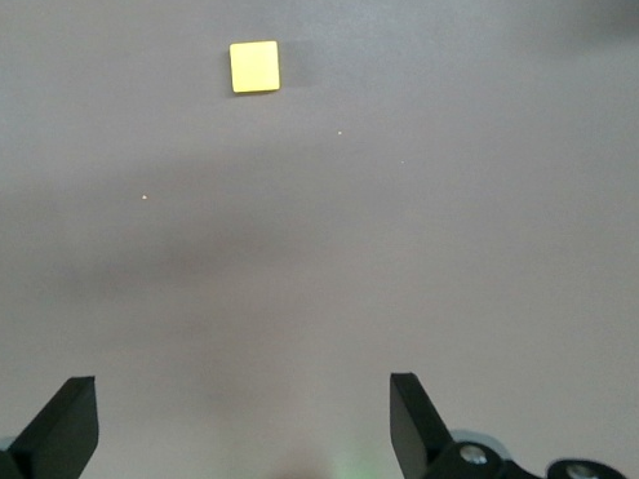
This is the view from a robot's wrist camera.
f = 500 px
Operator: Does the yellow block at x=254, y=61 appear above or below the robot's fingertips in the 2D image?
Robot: The yellow block at x=254, y=61 appears above the robot's fingertips in the 2D image.
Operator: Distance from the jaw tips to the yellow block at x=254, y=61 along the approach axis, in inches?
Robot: Still 15.0 in.
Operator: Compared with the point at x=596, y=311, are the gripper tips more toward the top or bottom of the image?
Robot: The gripper tips are nearer the bottom of the image than the point at x=596, y=311.
